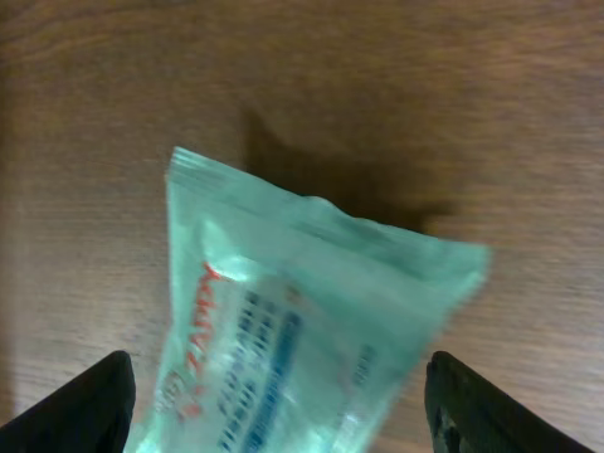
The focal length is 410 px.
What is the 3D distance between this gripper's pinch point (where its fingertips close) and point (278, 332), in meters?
0.010

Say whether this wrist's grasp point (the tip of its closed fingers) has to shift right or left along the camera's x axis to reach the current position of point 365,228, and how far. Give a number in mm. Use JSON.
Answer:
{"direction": "right", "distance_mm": 22}

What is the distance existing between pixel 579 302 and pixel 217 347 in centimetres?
9.1

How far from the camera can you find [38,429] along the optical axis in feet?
0.178

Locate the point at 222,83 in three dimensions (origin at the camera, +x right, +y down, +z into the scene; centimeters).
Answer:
(-2.5, -4.4, 12.3)

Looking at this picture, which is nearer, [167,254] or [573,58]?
[573,58]

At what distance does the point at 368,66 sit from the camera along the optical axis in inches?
4.28

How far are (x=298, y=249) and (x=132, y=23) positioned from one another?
0.314ft

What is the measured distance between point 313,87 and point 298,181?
2.7 cm

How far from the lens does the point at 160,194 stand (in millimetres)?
140

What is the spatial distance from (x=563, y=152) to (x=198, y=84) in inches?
3.98

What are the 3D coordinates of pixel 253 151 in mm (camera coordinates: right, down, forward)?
(-15, -23, 124)

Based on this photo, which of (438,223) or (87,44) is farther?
(87,44)

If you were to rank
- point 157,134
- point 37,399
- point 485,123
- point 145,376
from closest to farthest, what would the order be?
point 145,376
point 485,123
point 157,134
point 37,399

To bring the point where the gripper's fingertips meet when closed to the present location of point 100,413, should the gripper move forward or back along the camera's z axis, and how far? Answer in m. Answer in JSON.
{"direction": "back", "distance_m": 0.030}

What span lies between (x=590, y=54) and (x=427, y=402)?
83 millimetres

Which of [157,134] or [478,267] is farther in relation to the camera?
[157,134]

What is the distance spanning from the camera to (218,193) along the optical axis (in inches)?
4.21

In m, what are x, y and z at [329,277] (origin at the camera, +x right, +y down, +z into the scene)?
(0.006, 0.012, 0.095)

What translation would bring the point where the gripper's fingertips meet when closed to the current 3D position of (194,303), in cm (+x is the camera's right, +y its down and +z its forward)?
(-2.2, -1.3, 1.5)

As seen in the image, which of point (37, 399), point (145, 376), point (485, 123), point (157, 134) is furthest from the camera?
point (37, 399)

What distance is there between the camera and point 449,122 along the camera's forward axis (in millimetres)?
106

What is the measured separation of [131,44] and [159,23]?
0.013 meters

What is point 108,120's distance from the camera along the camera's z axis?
0.461 feet

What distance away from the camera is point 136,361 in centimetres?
15.9

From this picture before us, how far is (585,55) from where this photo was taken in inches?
3.71

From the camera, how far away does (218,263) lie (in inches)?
4.14
